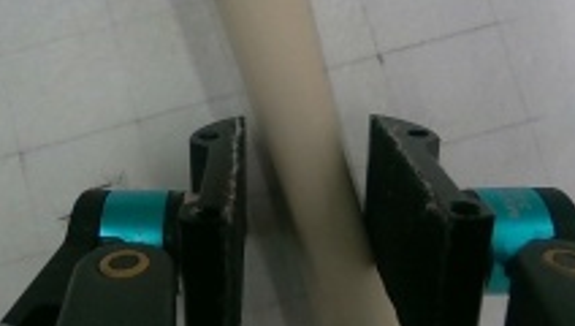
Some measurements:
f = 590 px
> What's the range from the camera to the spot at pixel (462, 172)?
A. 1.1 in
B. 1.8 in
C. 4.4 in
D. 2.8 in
C.
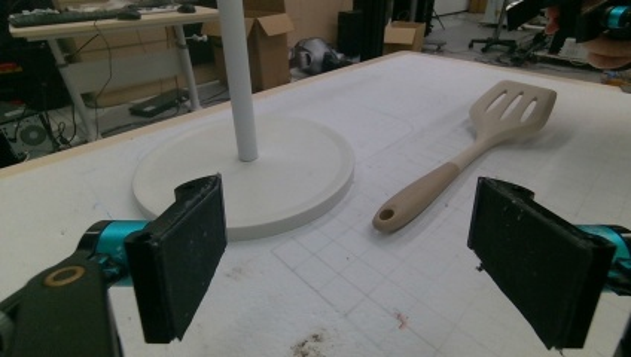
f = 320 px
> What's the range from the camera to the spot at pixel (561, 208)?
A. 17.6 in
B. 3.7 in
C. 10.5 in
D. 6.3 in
C.
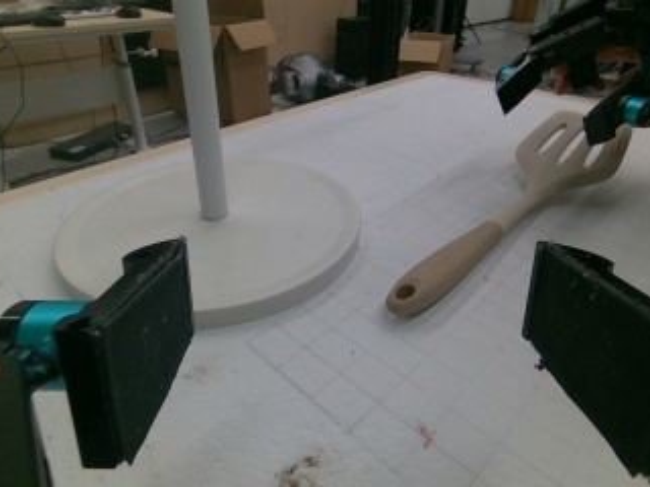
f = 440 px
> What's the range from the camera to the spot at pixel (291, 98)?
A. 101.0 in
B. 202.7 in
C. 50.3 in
A.
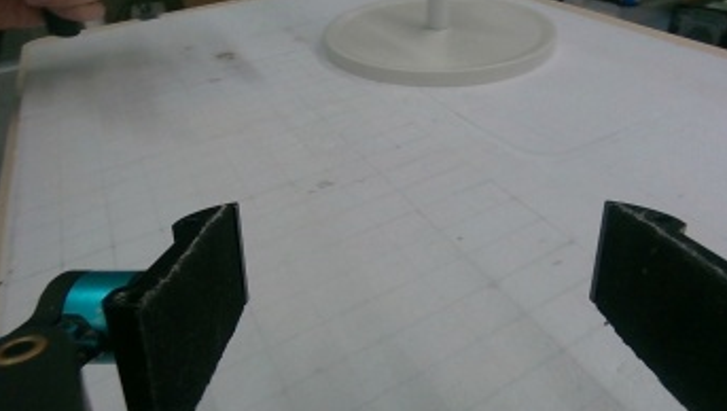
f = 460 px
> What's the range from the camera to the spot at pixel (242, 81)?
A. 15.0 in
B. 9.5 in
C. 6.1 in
A.
